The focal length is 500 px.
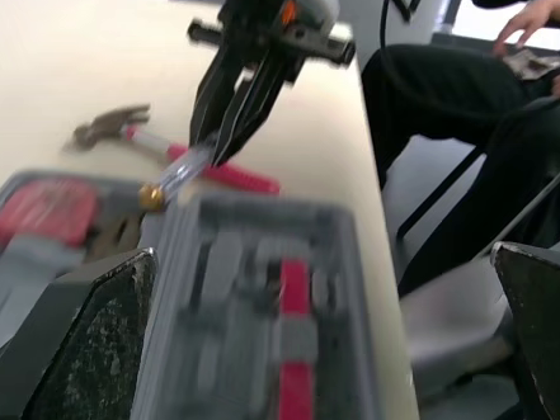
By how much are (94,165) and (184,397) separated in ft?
0.721

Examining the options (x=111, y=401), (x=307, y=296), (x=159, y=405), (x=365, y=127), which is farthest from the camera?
(x=365, y=127)

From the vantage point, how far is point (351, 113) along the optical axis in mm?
520

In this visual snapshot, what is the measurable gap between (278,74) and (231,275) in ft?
0.414

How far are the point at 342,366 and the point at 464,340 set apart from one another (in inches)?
8.17

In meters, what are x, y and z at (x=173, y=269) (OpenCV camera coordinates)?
(-0.063, 0.035, 0.299)

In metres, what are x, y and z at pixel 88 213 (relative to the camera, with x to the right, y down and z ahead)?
(-0.125, 0.002, 0.326)

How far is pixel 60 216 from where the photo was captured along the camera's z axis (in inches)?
12.58

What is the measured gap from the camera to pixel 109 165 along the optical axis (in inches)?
15.52

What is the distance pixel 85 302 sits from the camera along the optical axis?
0.070 metres

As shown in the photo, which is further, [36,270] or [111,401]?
[36,270]

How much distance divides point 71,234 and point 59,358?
0.268 m

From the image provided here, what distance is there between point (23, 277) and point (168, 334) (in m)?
0.094

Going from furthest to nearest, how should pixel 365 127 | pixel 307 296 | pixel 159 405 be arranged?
pixel 365 127, pixel 307 296, pixel 159 405

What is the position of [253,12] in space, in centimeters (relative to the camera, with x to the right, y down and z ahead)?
(-1.5, -11.2, 28.1)

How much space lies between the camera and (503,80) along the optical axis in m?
1.037

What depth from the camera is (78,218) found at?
32.0 centimetres

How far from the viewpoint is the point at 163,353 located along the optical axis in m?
0.256

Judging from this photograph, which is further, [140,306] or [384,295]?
[384,295]

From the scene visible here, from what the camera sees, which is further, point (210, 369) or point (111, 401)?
point (210, 369)

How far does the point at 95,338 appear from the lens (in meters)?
0.072

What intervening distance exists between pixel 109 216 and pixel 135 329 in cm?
25.9

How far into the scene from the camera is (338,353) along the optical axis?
0.277 metres
